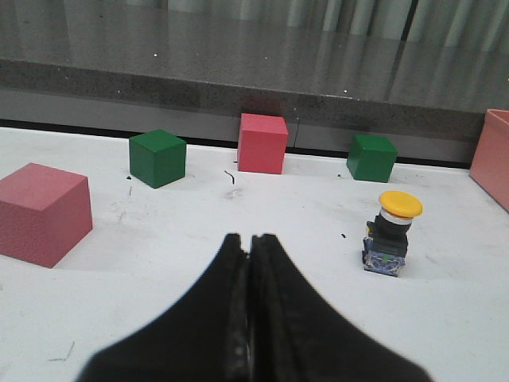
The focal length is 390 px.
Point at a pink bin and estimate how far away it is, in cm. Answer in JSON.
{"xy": [490, 163], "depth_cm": 54.1}
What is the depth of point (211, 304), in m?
0.078
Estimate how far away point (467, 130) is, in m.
0.578
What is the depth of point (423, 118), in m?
0.568
